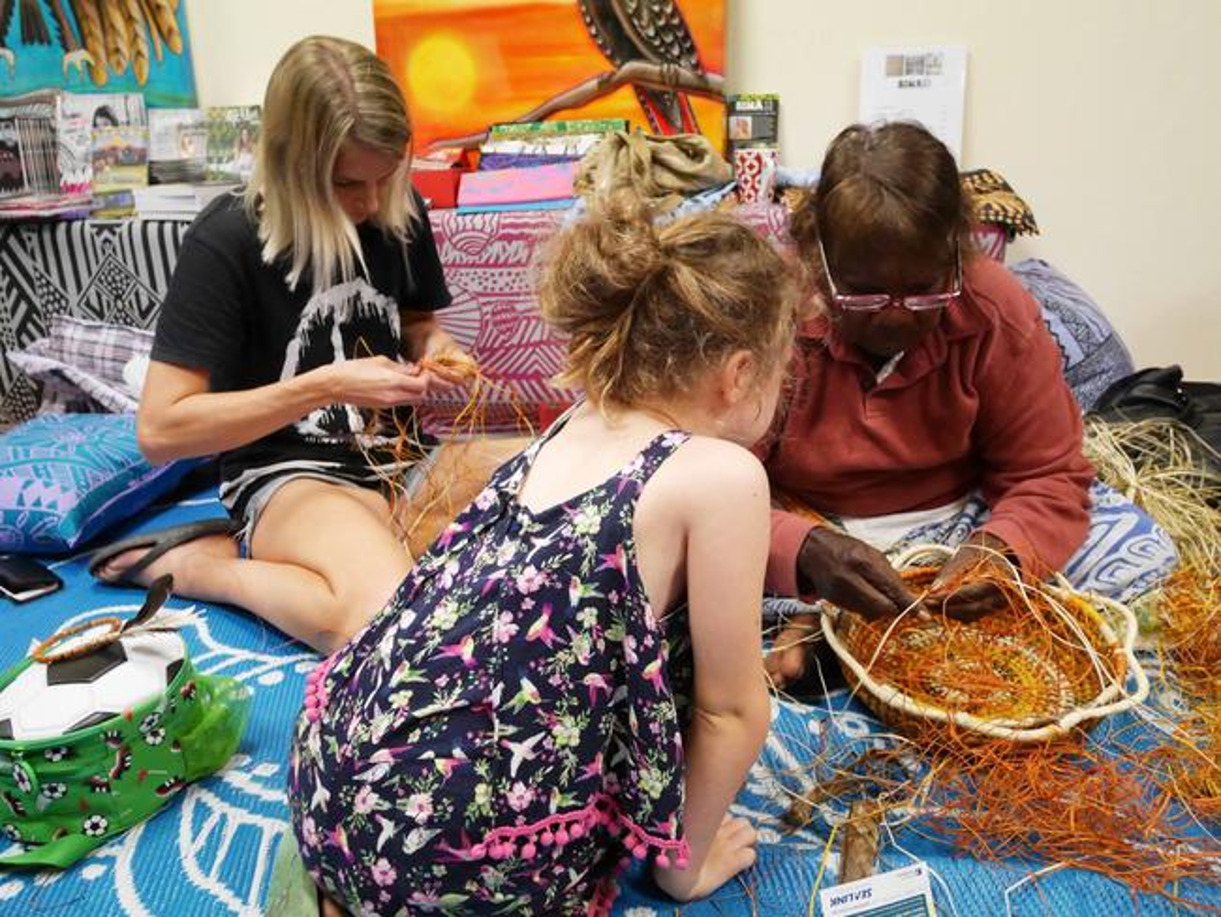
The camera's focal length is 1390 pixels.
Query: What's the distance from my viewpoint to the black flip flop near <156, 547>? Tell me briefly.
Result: Somewhere near 1.77 m.
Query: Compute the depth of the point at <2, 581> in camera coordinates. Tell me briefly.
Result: Somewhere near 1.80 m.
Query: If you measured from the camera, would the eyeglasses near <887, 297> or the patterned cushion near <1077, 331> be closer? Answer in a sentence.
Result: It's the eyeglasses.
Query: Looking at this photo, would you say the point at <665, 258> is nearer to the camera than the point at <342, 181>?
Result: Yep
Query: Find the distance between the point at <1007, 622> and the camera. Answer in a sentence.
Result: It's 1.51 m away.
